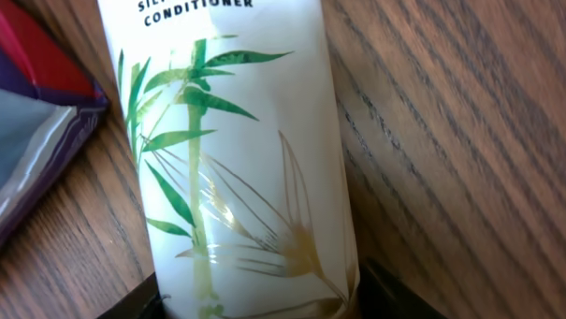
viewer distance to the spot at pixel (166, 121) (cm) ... 6.6
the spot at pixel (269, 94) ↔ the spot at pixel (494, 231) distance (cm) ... 9.5
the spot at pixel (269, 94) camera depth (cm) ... 6.7
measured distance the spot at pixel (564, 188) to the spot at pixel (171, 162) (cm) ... 12.6
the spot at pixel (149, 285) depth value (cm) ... 7.1
